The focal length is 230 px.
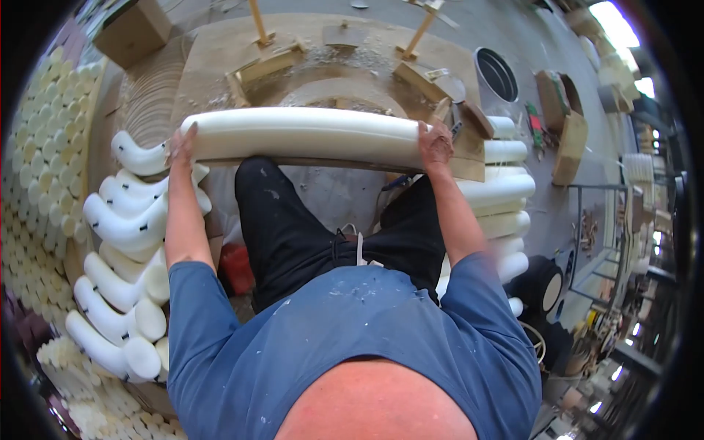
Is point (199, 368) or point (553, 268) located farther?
point (553, 268)

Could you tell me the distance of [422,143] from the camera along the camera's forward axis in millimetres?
491

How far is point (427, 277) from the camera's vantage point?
1.758ft

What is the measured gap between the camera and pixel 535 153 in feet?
3.856

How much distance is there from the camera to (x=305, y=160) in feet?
1.802

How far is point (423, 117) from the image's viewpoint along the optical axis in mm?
653

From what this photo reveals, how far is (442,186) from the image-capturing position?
0.451 meters

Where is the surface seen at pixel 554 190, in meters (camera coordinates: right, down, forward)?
(1.794, -0.326, 1.285)

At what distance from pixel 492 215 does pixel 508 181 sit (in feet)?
0.702

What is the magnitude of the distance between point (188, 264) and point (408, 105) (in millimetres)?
744

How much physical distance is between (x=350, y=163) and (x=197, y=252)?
0.422 metres

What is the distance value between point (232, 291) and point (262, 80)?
0.950m

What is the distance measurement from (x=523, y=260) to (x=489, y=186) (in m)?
0.537

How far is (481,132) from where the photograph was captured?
2.265 feet

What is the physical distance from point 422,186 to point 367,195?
0.478 m

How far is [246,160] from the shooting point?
493mm

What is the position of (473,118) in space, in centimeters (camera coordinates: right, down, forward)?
(48.0, -41.0, 67.0)

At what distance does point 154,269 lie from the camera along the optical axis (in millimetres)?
590

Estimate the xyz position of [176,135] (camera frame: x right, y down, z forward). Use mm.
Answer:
(-426, -237, 424)
